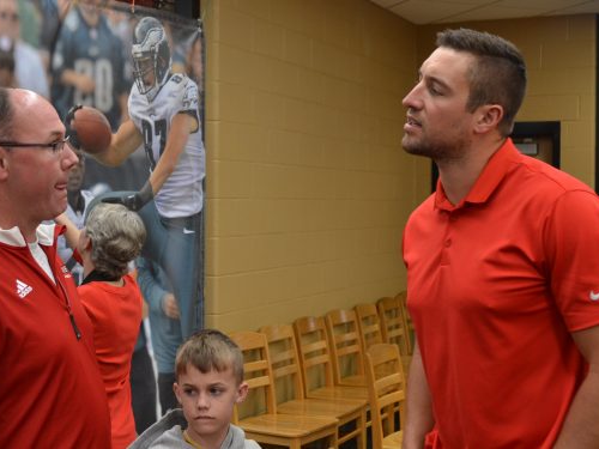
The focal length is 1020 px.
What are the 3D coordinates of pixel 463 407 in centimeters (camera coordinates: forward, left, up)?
(193, -31, -35)

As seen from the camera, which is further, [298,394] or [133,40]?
[298,394]

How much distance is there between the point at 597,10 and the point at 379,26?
1617 millimetres

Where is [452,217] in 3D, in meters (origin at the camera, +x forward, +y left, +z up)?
(2.02, -0.30, 0.01)

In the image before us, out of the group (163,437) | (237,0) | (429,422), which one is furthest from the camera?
(237,0)

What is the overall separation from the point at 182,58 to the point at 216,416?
2.55 metres

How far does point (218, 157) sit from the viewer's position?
5276 millimetres

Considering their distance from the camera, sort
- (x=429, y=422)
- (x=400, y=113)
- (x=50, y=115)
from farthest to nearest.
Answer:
1. (x=400, y=113)
2. (x=429, y=422)
3. (x=50, y=115)

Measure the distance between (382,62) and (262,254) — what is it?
2.41 meters

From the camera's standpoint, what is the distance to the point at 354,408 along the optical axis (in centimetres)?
557

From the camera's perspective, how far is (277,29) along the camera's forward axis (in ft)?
19.2

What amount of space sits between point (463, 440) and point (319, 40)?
4765mm

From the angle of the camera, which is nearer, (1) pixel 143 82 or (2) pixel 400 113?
(1) pixel 143 82

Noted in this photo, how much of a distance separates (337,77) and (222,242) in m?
1.92

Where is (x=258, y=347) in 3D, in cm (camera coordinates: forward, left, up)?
(537, 22, -65)

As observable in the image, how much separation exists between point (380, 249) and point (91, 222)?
480 cm

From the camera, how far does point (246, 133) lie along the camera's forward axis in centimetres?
554

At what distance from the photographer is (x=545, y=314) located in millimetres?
1833

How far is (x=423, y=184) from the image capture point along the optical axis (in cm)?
839

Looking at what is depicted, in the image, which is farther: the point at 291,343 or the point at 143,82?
the point at 291,343

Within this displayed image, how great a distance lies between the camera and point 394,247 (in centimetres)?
796

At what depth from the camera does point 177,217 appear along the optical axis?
482 centimetres

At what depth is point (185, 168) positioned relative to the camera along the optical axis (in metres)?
4.85
